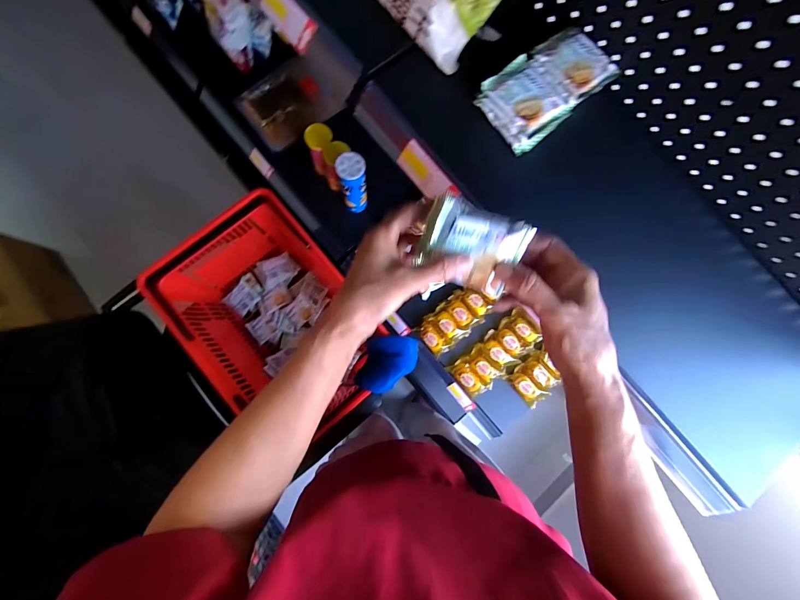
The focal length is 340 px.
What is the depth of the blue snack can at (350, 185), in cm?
91.4
